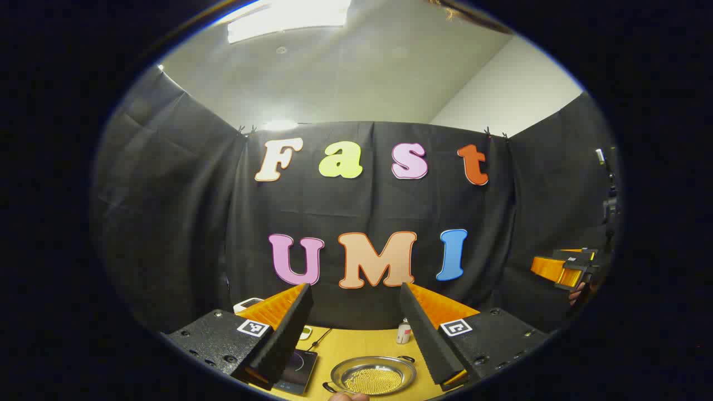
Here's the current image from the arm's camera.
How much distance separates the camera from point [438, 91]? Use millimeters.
Approx. 1373 millimeters
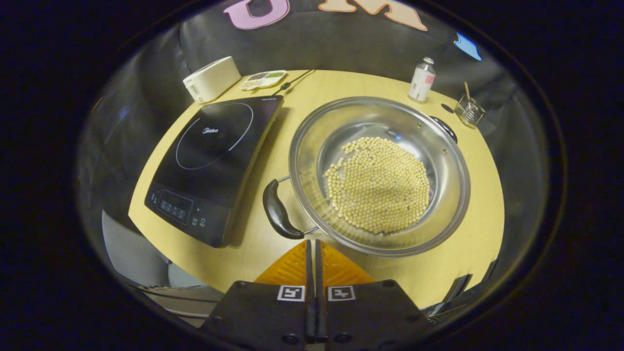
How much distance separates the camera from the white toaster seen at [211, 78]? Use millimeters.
Approx. 344 millimeters
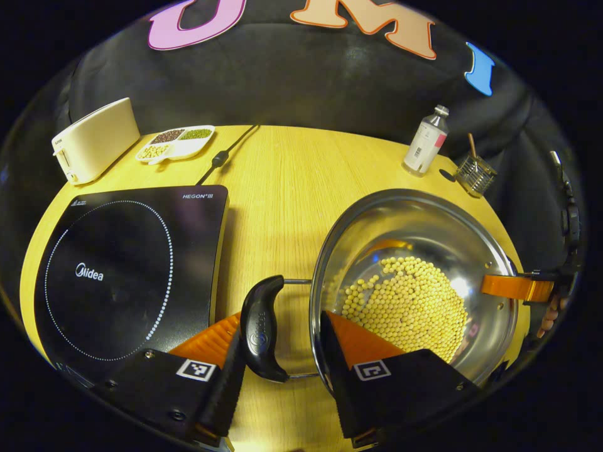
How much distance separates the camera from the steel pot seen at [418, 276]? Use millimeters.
Approx. 207 millimeters
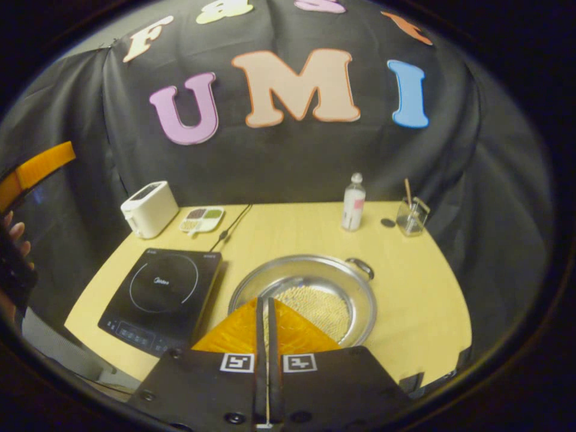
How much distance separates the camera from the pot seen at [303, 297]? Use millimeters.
Approx. 399 millimeters
